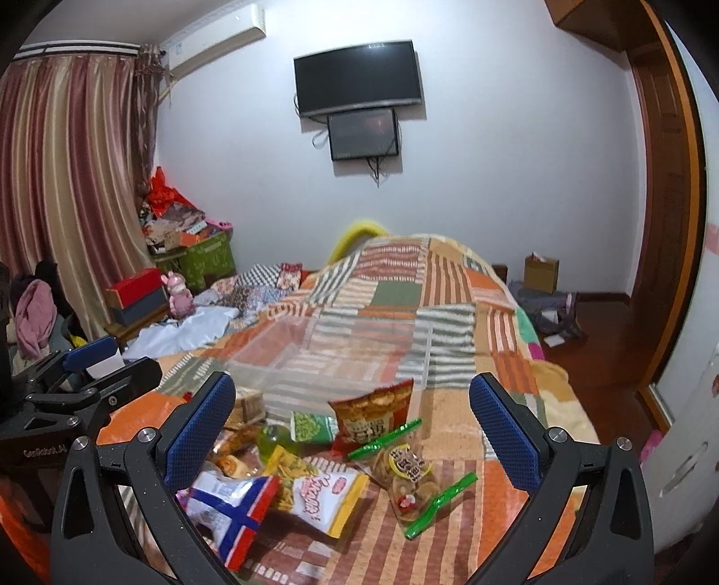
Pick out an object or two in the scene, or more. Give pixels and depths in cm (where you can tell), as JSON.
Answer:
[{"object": "bin", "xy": [342, 356], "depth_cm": 48.1}, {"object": "wooden floor", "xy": [598, 342]}, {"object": "orange chip bag", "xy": [373, 414], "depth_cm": 25.5}]

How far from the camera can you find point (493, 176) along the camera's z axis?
1383 millimetres

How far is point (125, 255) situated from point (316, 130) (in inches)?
58.90

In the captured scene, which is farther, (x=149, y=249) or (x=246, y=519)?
(x=149, y=249)

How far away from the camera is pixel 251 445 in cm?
29.1

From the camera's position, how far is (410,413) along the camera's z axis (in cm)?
28.3

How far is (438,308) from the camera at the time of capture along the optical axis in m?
0.547

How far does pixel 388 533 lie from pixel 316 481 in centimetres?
8.2

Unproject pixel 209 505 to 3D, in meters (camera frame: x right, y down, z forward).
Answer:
(-0.113, 0.164, 0.153)

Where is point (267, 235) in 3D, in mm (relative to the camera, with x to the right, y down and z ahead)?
(-586, -442, 1855)

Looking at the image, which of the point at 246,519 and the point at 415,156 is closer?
the point at 246,519

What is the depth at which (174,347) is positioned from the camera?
0.767 metres

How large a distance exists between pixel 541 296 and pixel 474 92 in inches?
48.90

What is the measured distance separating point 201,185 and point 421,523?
2257 millimetres

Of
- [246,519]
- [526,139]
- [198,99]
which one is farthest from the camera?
[198,99]

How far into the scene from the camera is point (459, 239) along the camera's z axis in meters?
1.606

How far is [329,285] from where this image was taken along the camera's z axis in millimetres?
740

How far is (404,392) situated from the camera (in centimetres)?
26.0
